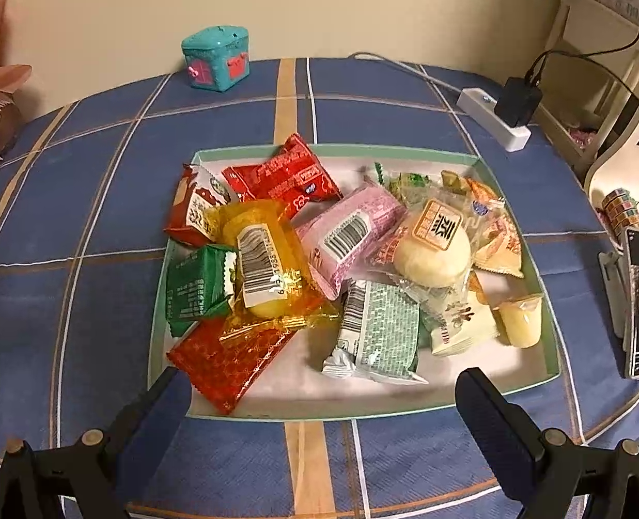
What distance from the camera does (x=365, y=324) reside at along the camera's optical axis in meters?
0.20

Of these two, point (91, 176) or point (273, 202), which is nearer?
point (273, 202)

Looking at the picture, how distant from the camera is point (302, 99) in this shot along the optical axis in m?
0.38

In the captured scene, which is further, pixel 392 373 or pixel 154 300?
pixel 154 300

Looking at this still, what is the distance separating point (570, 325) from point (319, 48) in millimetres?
533

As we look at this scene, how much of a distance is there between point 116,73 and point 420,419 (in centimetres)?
66.6

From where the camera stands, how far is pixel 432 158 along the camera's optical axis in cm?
29.8

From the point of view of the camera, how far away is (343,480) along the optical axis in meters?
0.17

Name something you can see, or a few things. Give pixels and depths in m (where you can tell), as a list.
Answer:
- round bun (430,253): 0.194 m
- stand (612,293)
- barcode (265,261): 0.180 m
- pink packet (348,231): 0.213 m
- shallow green-rimmed tray (348,419)
- charger (503,115): 0.346 m

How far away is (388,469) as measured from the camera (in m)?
0.17

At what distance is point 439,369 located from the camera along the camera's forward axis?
207 mm

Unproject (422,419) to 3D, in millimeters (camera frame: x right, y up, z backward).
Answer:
(71, -108, -189)

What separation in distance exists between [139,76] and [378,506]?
0.67 meters

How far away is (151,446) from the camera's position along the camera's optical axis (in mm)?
68

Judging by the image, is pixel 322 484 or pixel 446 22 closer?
pixel 322 484

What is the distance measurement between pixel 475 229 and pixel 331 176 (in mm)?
153

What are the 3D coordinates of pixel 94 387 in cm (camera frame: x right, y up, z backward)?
(-17.6, -9.6, -18.5)

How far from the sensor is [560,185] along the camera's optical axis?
0.34 metres
